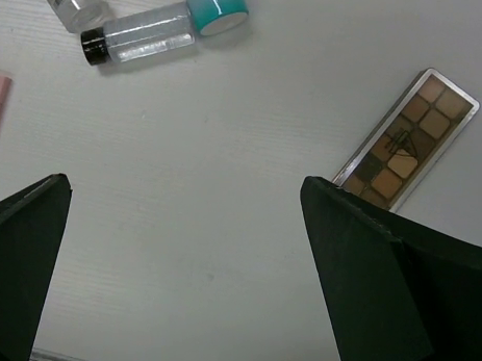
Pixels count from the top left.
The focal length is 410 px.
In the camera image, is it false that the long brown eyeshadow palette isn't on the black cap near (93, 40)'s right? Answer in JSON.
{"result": "yes"}
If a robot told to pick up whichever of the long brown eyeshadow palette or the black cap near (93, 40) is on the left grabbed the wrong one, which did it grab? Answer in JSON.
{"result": "the long brown eyeshadow palette"}
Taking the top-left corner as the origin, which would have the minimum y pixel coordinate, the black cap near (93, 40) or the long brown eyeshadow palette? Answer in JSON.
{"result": "the black cap"}
